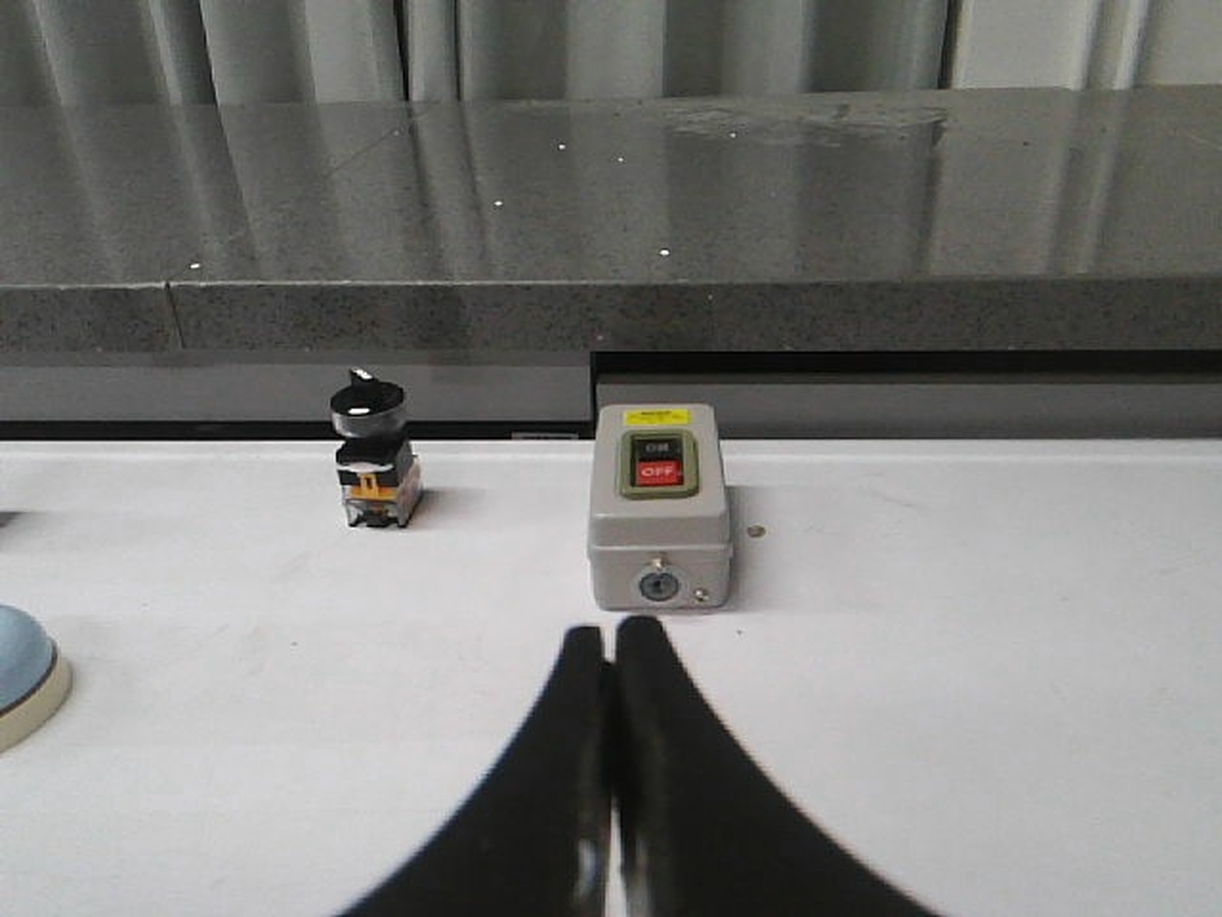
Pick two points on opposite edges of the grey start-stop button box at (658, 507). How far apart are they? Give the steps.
Actual size ≈ 5.5 cm
Edges: (590, 507), (728, 507)
Apparent size = 728 - 590 = 138 px
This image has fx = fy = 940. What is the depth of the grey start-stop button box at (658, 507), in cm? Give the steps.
Depth = focal length · actual size / apparent size = 940 · 5.5 / 138 = 37.5 cm
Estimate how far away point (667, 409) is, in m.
0.452
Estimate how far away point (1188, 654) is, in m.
0.364
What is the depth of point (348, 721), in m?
0.349
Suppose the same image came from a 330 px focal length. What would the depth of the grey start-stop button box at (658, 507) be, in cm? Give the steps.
Depth = focal length · actual size / apparent size = 330 · 5.5 / 138 = 13.2 cm
